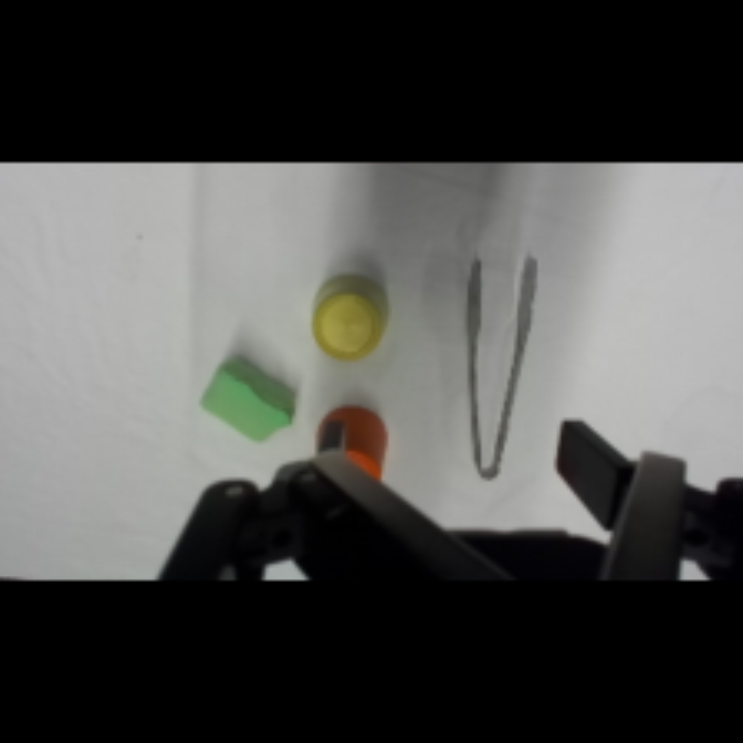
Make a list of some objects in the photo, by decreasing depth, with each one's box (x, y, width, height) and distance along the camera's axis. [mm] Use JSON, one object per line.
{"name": "metal tongs", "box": [468, 255, 69, 226], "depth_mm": 403}
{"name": "orange cup", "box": [318, 408, 70, 73], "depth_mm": 391}
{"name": "green sponge", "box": [202, 358, 93, 83], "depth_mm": 365}
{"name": "yellow cup", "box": [312, 275, 76, 87], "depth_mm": 333}

